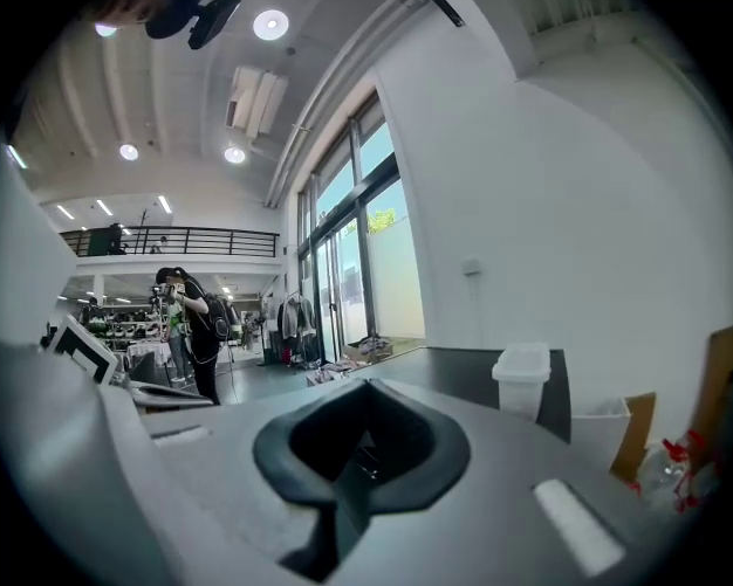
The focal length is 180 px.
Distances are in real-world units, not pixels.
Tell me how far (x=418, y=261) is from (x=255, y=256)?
4.784 metres

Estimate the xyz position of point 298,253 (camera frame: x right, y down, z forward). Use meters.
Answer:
(-1.714, -0.995, 4.227)

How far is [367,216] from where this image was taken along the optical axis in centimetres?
216.5

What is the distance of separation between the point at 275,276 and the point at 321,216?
314.3 centimetres

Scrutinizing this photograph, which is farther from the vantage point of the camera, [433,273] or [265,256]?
[265,256]

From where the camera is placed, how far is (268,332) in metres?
4.170

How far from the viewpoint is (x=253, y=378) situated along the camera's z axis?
2.680 m

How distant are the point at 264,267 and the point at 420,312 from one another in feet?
15.203

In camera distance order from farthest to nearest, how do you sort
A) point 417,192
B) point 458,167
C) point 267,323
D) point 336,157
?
point 267,323, point 336,157, point 417,192, point 458,167

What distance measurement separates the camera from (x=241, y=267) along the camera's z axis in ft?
13.881

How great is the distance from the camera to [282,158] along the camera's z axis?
3290 millimetres

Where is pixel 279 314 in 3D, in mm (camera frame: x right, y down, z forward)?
(-1844, 447, 3528)

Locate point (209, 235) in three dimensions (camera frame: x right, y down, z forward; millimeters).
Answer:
(-4331, -1569, 3820)

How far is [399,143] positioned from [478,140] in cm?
74.8

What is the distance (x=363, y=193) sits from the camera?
2.071 meters

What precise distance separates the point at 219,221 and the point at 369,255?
481.3cm

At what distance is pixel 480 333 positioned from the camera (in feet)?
2.960

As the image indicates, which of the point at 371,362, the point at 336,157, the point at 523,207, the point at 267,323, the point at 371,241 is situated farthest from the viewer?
the point at 267,323

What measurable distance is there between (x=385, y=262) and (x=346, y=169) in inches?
76.93

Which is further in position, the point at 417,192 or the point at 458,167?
the point at 417,192

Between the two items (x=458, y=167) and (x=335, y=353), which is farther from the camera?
(x=335, y=353)

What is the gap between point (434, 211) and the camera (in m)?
1.100

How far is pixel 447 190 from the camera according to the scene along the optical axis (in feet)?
3.312
